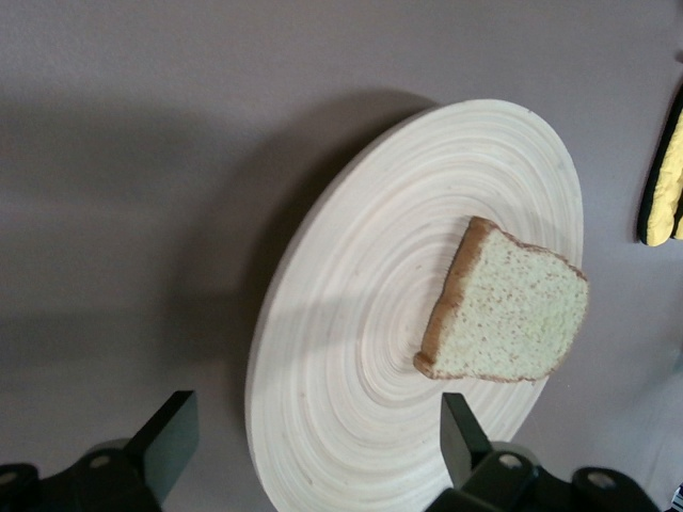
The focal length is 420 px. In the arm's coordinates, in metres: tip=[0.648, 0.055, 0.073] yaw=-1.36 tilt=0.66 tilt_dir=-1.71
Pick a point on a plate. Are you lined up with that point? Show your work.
Plate: pixel (343, 413)
Where the gripper would land, going straight down: (270, 371)
Gap right in the image ≈ 0.056 m
Gap up in the image ≈ -0.062 m
Image right, in the arm's axes = (cos(yaw), sin(yaw)) = (cos(-1.36), sin(-1.36)) = (0.209, -0.978)
Image up, in the arm's axes = (-sin(yaw), cos(yaw)) = (0.978, 0.209)
Move = gap right × image right + gap up × image up = 0.056 × (0.209, -0.978) + (-0.062) × (0.978, 0.209) = (-0.049, -0.068) m
Target = tip + move = (0.648, 0.055) + (-0.049, -0.068) = (0.599, -0.013) m
Length of the move = √((-0.049)² + (-0.068)²) = 0.084 m
Lined up (within 0.02 m)? 0.084 ≥ 0.02, so no
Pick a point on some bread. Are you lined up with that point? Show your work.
Bread: pixel (508, 314)
Where the gripper would land, going straight down: (270, 371)
Gap right in the image ≈ 0.193 m
Gap up in the image ≈ -0.024 m (measured parallel to the ground, though from here the point appears above the landing spot)
Image right, in the arm's axes = (cos(yaw), sin(yaw)) = (cos(-1.36), sin(-1.36)) = (0.209, -0.978)
Image up, in the arm's axes = (-sin(yaw), cos(yaw)) = (0.978, 0.209)
Move = gap right × image right + gap up × image up = 0.193 × (0.209, -0.978) + (-0.024) × (0.978, 0.209) = (0.017, -0.194) m
Target = tip + move = (0.648, 0.055) + (0.017, -0.194) = (0.665, -0.139) m
Length of the move = √(0.017² + (-0.194)²) = 0.195 m
Lined up (within 0.02 m)? 0.195 ≥ 0.02, so no
